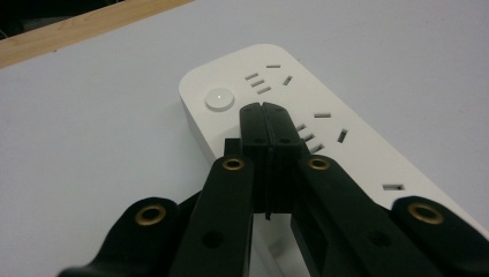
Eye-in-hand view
<question>Would you mind estimating how wide the round button at pixel (x=219, y=98) is? In inches, please.</question>
<answer>0.6 inches</answer>
